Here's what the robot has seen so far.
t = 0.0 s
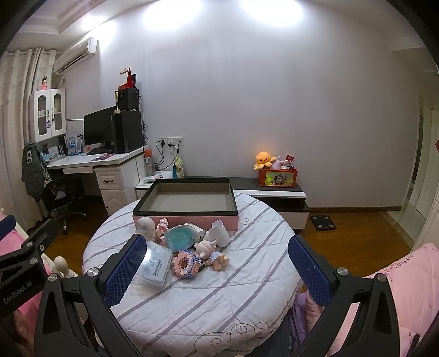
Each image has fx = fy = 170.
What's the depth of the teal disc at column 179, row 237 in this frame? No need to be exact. 367 millimetres.
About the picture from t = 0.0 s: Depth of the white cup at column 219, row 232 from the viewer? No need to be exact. 366 millimetres.
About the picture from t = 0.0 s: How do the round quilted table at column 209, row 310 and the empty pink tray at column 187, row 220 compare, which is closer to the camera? The round quilted table.
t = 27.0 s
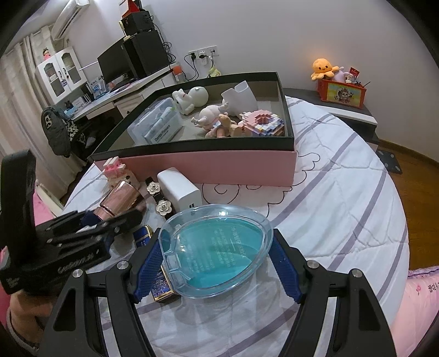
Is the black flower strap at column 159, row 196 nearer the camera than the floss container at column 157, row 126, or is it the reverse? The black flower strap.
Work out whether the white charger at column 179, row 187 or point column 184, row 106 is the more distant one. Point column 184, row 106.
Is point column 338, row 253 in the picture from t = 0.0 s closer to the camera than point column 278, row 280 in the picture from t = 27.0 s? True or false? False.
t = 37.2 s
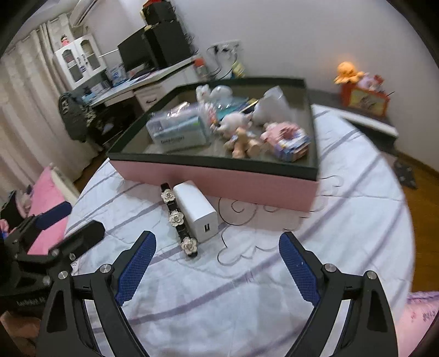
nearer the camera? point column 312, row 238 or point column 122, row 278 Point column 122, row 278.
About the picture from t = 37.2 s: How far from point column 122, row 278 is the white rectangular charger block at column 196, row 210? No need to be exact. 90 millimetres.
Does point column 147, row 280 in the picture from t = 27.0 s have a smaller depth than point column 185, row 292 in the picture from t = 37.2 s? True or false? True.
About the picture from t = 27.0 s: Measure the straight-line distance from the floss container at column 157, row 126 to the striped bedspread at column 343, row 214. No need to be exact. 264 millimetres.
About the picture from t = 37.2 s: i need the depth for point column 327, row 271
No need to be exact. 63 millimetres.
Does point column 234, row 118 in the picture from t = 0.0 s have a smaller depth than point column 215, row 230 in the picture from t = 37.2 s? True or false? False.
